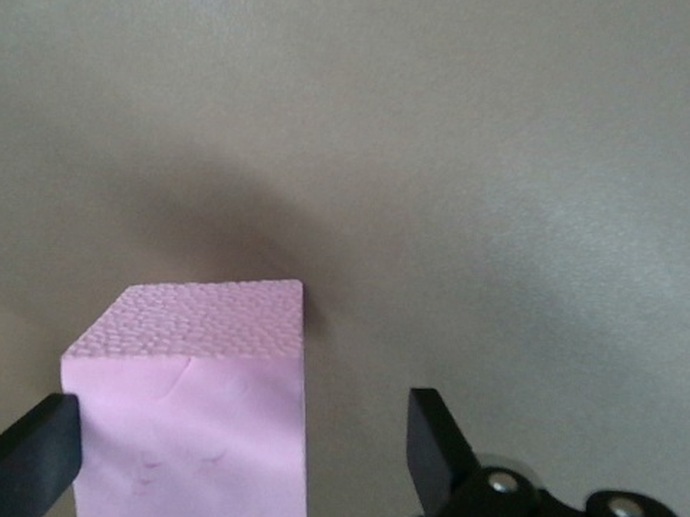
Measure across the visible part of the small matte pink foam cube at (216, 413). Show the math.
Actual size ≈ 5.4 cm
Edges: (82, 416), (303, 412)
Size in pixels = √((303 - 82)² + (416 - 412)²) = 221 px
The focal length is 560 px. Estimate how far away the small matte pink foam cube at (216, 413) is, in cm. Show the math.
Depth = focal length · actual size / size in pixels = 560 · 5.4 / 221 = 13.7 cm
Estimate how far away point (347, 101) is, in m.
0.177
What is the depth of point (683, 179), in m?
0.180
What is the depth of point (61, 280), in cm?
19.2
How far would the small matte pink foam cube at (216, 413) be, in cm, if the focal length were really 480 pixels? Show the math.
Depth = focal length · actual size / size in pixels = 480 · 5.4 / 221 = 11.7 cm
